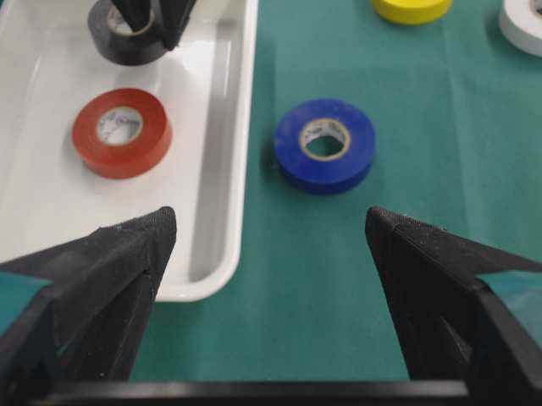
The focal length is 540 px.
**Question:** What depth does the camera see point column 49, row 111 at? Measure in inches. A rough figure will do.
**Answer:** 18 in

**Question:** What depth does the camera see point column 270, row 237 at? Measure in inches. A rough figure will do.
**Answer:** 15 in

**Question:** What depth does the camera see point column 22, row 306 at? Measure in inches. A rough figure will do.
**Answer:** 4 in

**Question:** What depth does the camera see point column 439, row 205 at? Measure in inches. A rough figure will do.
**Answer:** 15 in

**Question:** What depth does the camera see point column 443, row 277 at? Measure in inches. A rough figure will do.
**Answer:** 4 in

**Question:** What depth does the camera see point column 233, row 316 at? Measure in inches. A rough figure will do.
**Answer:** 14 in

